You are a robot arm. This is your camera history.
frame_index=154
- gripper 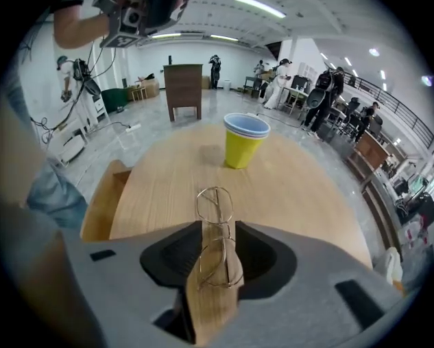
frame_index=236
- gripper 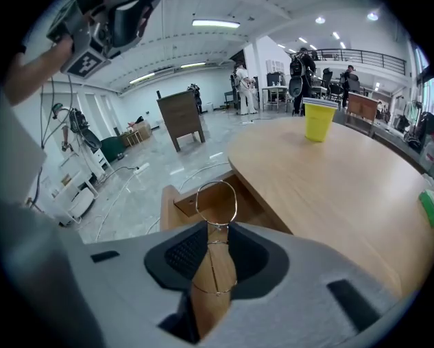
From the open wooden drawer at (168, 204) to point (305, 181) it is 216 mm.
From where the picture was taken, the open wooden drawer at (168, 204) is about 178 mm away.
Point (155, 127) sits 5052 mm from the camera.
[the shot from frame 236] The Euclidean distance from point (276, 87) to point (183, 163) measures 3314 mm.
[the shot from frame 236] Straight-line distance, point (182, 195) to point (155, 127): 6493 mm.
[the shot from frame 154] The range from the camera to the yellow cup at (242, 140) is 141 mm.
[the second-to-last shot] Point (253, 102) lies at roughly 2869 mm from the camera.
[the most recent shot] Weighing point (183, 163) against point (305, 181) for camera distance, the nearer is point (305, 181).
